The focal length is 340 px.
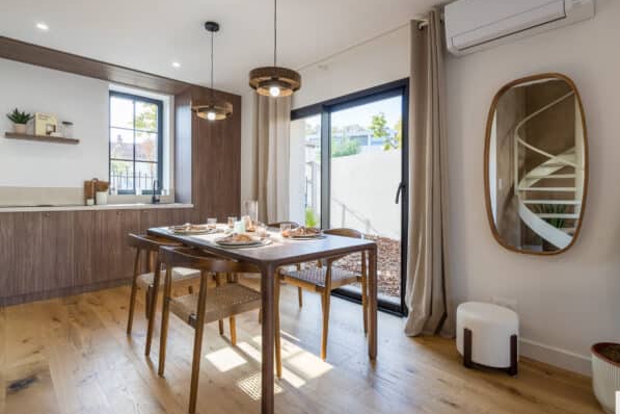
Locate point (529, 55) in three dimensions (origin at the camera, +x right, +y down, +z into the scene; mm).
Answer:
(1479, -1022, 2213)

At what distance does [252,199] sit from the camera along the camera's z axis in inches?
172

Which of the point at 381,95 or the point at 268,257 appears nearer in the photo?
the point at 268,257

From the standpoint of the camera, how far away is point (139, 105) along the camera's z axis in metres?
4.57

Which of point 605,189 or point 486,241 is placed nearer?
point 605,189

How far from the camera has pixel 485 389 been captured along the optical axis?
1912 mm

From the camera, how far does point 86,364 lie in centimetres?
219

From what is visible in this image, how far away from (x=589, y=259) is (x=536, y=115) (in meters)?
0.96

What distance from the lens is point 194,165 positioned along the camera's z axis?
4406 mm

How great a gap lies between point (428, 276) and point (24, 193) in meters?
4.13

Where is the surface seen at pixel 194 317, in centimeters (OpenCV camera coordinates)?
(-60, 57, 179)

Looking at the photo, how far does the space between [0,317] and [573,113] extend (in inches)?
182

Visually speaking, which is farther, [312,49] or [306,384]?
[312,49]

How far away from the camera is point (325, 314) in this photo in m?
2.24

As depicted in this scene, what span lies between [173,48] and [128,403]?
9.97ft

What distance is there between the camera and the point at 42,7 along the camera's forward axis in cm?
261

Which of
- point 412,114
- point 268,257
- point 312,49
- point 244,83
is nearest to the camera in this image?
point 268,257

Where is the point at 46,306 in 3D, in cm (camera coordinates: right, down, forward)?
(-248, 93, 327)

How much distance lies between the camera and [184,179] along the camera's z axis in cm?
454

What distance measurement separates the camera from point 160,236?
102 inches

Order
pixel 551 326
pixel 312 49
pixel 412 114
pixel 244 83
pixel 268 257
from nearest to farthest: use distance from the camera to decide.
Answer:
pixel 268 257
pixel 551 326
pixel 412 114
pixel 312 49
pixel 244 83

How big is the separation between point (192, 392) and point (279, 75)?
1.80 meters

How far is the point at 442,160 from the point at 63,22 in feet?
10.9
